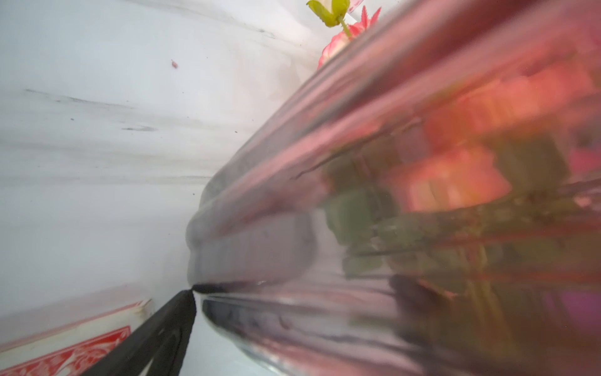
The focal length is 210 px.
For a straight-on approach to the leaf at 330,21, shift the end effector 2.9 cm to the right and 12.3 cm up.
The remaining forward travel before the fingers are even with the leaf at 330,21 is 16.1 cm.
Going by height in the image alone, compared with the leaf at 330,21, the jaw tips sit lower.
